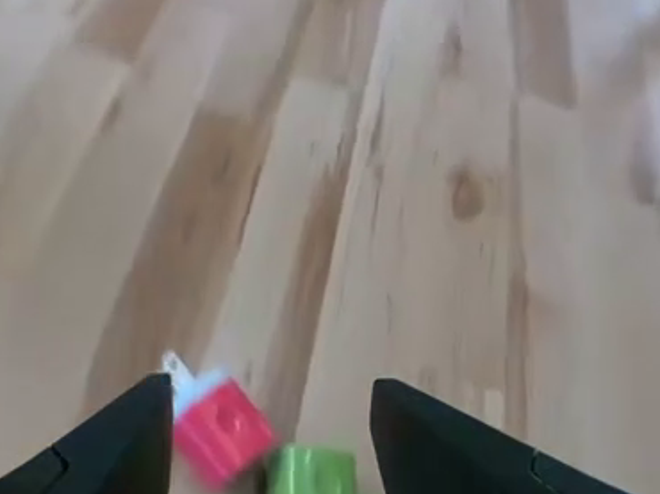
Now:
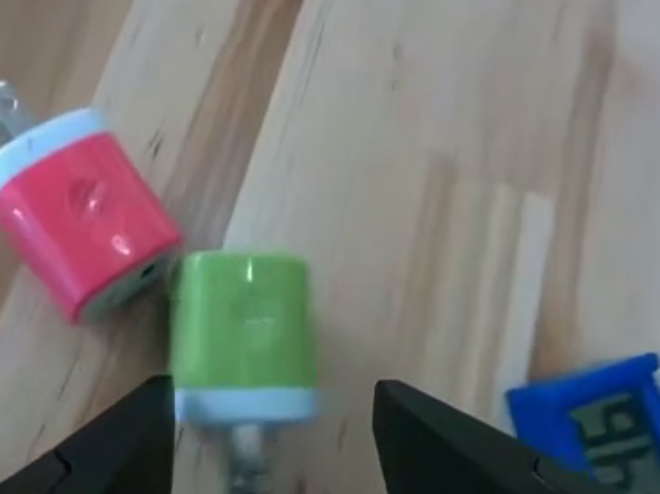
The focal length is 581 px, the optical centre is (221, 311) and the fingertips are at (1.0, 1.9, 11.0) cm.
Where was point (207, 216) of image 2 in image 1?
[283, 420]
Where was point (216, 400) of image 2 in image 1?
out of view
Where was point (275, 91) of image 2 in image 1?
[318, 331]
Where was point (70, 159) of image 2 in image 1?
[213, 397]
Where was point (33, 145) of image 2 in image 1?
[193, 390]
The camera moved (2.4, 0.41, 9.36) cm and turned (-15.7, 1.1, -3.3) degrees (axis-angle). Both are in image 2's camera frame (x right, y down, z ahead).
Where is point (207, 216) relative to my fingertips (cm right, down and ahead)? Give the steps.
In image 1: (283, 420)
Lens distortion: small
With the camera's turn undone = (283, 420) rotated by (15.7, -1.1, 3.3) degrees = (269, 262)
Disparity in x = 269 - 207 = 62 px
Pixels from centre = 269 - 221 = 48 px
Depth = (focal length · move right - pixels from centre · move ahead) / disparity = (581 · 2.4 - 48 · 9.36) / 62 = (1394.4 - 449.28) / 62 = 945.12 / 62 = 15.2 cm
Right of the camera = (x - centre x) · depth / focal length = (207 - 221) · 15.2 / 581 = -0.4 cm
Down from the camera = (y - centre y) · depth / focal length = (216 - 311) · 15.2 / 581 = -2.5 cm
From the fingertips = (right, down, depth) - fingertips = (-0.4, -2.5, 15.2) - (1.0, 1.9, 11.0) = (-1.4, -4.4, 4.2) cm
Would the fingertips close on that exact spot? no
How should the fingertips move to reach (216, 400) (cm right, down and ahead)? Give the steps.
In image 1: out of view, so can't triangulate
Depth by eye ≈ 11.3 cm
Right of the camera = (x - centre x) · depth / focal length = (216 - 221) · 11.3 / 581 = -0.1 cm
Down from the camera = (y - centre y) · depth / focal length = (400 - 311) · 11.3 / 581 = 1.7 cm
From the fingertips = (right, down, depth) - fingertips = (-0.1, 1.7, 11.3) - (1.0, 1.9, 11.0) = (-1.1, -0.2, 0.3) cm
Would the fingertips close on that exact spot? yes
